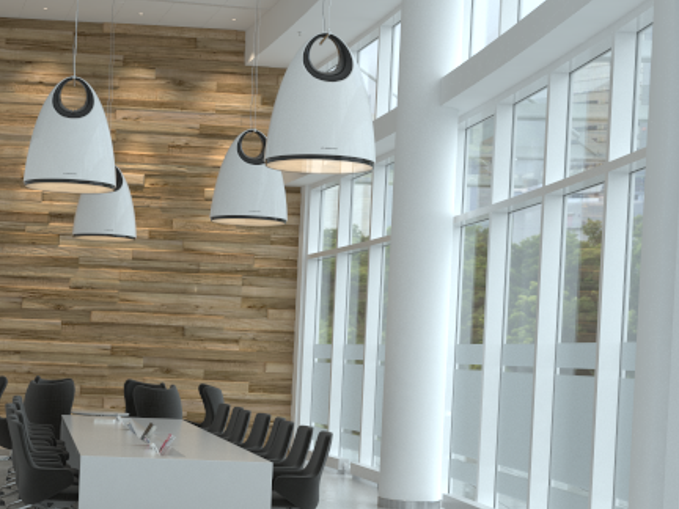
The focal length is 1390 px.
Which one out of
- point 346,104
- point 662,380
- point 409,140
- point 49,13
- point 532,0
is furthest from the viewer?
point 49,13

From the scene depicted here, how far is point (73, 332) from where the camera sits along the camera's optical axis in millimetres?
21629

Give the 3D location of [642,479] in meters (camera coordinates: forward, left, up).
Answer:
(7.92, -1.66, -1.26)

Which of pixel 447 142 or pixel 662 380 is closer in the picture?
pixel 662 380

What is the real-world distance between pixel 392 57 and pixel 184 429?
6.71 m

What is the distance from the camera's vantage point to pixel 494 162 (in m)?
14.5

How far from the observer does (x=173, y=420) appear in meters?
16.9

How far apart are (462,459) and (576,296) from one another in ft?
11.8

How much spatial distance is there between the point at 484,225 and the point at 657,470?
9.42m

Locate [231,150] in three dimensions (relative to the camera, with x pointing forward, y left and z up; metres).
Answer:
(15.85, 1.22, 1.17)

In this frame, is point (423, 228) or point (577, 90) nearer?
point (577, 90)

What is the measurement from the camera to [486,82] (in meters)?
13.9

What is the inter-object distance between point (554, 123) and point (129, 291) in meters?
10.4

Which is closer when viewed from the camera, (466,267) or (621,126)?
(621,126)

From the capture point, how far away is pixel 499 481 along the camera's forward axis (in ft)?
46.4

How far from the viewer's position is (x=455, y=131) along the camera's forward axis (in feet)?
50.2

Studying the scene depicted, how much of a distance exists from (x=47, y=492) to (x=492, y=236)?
227 inches

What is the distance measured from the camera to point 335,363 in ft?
67.2

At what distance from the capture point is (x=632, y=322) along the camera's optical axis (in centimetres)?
1105

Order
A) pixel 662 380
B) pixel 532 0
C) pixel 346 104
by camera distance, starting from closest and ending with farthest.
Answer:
pixel 662 380 < pixel 346 104 < pixel 532 0

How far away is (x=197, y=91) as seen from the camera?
875 inches

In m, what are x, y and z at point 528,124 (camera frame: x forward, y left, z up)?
(14.04, -1.81, 1.24)

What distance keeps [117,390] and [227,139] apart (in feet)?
14.2
